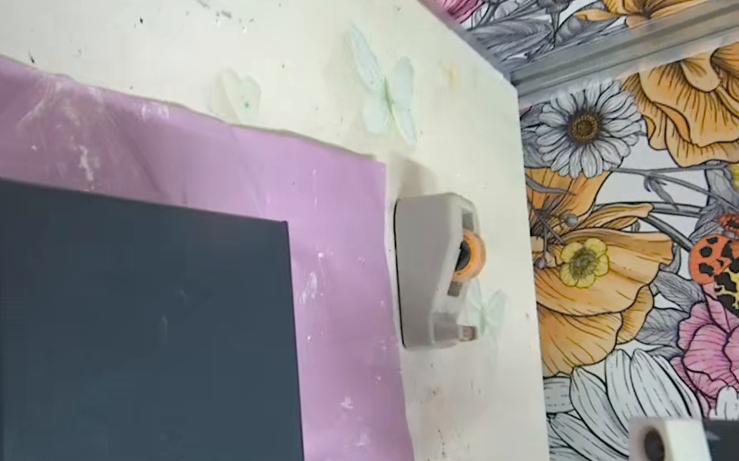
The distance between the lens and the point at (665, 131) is seventy-nine centimetres.
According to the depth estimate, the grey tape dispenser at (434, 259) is forty-six centimetres from the camera.
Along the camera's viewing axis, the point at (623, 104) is eighty-two centimetres out.
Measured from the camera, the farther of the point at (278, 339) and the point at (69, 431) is the point at (278, 339).
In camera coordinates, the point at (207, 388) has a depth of nineteen centimetres.
